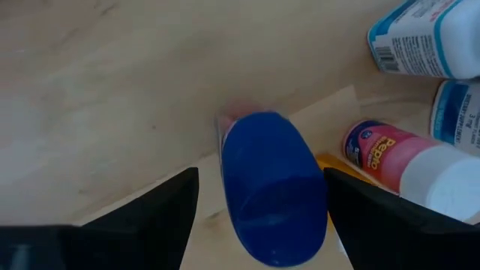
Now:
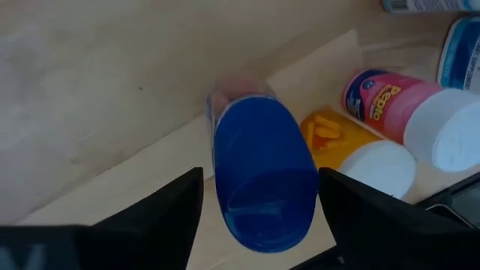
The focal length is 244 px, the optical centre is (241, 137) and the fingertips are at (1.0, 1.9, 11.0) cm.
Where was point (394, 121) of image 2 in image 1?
[391, 171]
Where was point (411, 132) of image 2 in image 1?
[406, 182]
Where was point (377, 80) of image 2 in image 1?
[374, 131]
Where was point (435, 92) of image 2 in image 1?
[428, 147]
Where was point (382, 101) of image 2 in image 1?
[379, 152]
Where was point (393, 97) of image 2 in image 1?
[389, 149]
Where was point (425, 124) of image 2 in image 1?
[419, 176]
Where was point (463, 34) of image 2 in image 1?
[450, 94]
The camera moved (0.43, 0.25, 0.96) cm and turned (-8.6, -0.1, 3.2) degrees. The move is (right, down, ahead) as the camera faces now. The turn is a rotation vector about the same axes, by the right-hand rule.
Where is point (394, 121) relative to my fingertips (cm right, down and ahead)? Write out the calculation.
Same point in image 1: (391, 171)
Lens distortion: small
Corrected for the turn = (391, 171) rotated by (8.6, 0.1, -3.2) degrees = (391, 126)
Parallax in y = 126 − 121 = 5 px, too small to triangulate
Depth by eye ≈ 12.9 cm
Right of the camera = (x − centre x) × depth / focal length = (394 − 241) × 12.9 / 244 = 8.1 cm
Down from the camera = (y − centre y) × depth / focal length = (121 − 137) × 12.9 / 244 = -0.8 cm
From the fingertips = (right, down, depth) − fingertips = (8.1, -0.8, 12.9) − (1.0, 1.9, 11.0) = (7.1, -2.7, 1.9) cm
Would closing now pinch that exact spot? no
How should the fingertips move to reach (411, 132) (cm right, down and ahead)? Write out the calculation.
Same point in image 1: (406, 182)
Lens distortion: small
Corrected for the turn = (406, 182) rotated by (8.6, 0.1, -3.2) degrees = (406, 136)
Parallax in x = 406 − 411 = -5 px, too small to triangulate
Depth by eye ≈ 12.0 cm
Right of the camera = (x − centre x) × depth / focal length = (411 − 241) × 12.0 / 244 = 8.4 cm
Down from the camera = (y − centre y) × depth / focal length = (132 − 137) × 12.0 / 244 = -0.2 cm
From the fingertips = (right, down, depth) − fingertips = (8.4, -0.2, 12.0) − (1.0, 1.9, 11.0) = (7.4, -2.1, 1.0) cm
Would closing now pinch that exact spot? no
